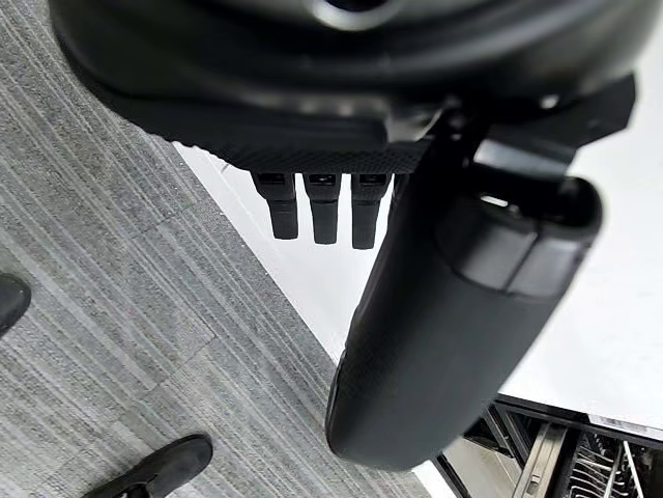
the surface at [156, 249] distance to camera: 52.8 cm.
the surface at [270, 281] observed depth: 63.4 cm.
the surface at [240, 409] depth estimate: 58.1 cm.
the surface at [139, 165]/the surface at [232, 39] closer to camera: The surface at [232, 39].
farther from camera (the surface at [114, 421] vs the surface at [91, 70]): The surface at [114, 421].
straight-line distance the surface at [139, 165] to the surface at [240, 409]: 46.9 cm.
